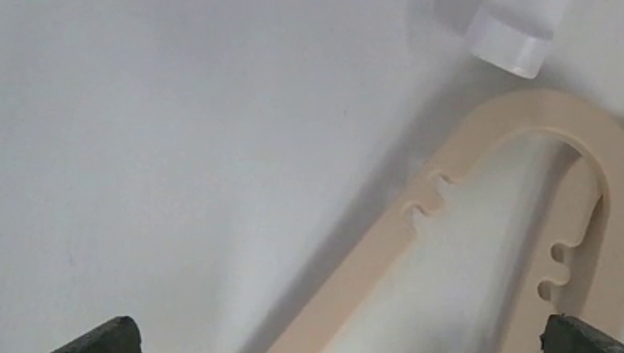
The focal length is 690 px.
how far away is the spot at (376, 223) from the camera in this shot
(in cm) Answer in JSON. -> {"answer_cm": 24.6}
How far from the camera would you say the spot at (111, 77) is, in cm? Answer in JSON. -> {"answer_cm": 27.2}
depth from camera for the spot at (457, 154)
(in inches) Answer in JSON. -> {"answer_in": 9.8}
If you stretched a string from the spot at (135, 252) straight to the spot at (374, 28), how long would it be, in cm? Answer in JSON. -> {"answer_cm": 12.5}
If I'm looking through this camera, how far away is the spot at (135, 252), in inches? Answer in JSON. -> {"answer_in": 9.9}
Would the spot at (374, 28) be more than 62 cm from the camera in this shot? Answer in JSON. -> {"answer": false}
